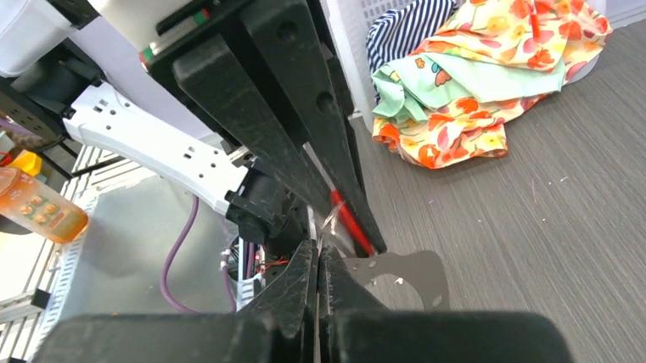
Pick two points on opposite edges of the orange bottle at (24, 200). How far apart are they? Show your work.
Real size ~ 7.8 cm
Opposite edges: (13, 220), (36, 179)
Apparent size = sqrt((36 - 13)**2 + (220 - 179)**2) = 47 px
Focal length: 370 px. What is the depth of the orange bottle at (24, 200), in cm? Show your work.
Distance = focal length * real size / apparent size = 370 * 7.8 / 47 = 61.4 cm
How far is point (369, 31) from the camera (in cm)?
57.4
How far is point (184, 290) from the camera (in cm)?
55.9
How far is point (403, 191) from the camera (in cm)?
53.2
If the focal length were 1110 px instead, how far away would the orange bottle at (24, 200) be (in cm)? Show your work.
Distance = focal length * real size / apparent size = 1110 * 7.8 / 47 = 184.2 cm
